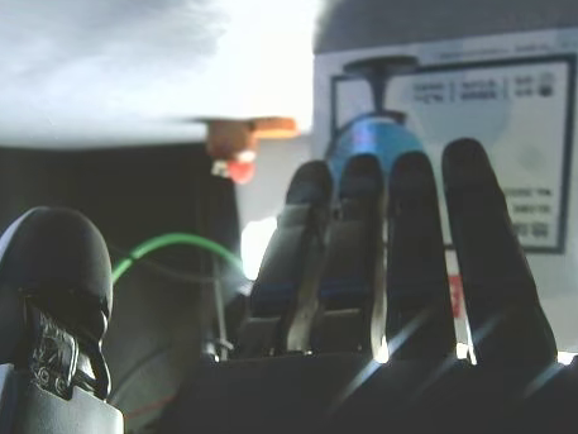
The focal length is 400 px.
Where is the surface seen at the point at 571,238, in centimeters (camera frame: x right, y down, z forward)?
(15.4, 1.2, 21.5)

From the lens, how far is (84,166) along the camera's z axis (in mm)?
913

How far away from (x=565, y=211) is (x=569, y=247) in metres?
0.02

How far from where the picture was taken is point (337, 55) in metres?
0.25

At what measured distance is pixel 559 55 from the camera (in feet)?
0.69

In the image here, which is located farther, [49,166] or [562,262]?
[49,166]

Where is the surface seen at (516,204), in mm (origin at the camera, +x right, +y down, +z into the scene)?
(127, -7, 222)

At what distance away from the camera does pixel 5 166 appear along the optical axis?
77.8 cm

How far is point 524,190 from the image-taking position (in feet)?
0.72

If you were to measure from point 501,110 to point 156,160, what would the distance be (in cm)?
76.5

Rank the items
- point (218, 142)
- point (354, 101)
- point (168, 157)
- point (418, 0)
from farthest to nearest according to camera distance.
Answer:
point (168, 157)
point (218, 142)
point (354, 101)
point (418, 0)

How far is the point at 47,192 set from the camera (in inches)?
34.36

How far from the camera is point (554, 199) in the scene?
21.6cm

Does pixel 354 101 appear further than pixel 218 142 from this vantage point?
No

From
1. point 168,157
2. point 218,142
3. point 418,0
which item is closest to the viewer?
point 418,0

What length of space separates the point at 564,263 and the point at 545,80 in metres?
0.10

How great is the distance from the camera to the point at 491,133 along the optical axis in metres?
0.23

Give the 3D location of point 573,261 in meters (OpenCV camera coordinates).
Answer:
(0.157, 0.024, 0.215)

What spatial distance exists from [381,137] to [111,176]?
80.7cm

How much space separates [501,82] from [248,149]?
37.0cm

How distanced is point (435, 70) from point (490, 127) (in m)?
0.04

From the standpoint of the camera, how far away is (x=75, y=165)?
0.93 metres

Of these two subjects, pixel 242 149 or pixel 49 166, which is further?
pixel 49 166
